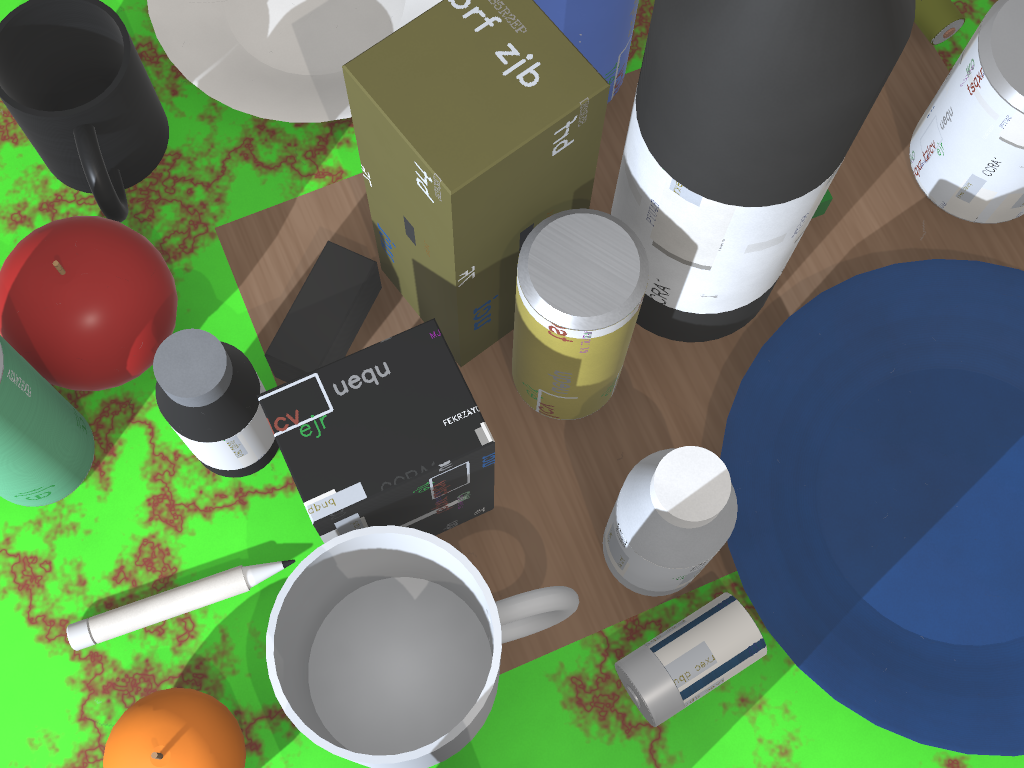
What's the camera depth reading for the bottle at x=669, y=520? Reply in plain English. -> Looks like 0.513 m.
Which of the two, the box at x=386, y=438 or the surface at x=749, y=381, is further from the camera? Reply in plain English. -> The more distant is the surface at x=749, y=381.
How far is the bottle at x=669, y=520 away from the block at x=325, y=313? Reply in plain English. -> Estimated: 0.205 m.
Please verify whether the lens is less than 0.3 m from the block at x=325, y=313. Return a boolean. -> False
